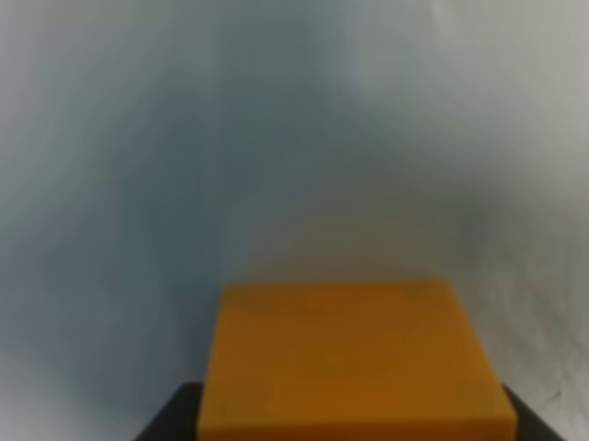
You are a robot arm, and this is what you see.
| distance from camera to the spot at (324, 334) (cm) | 11.0 |
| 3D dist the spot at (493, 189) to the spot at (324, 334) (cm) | 3.9 |
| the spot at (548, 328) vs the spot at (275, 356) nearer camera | spot at (275, 356) |
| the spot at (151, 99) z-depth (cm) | 11.7 |
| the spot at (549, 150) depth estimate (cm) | 12.1 |
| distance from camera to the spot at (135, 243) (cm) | 12.4 |
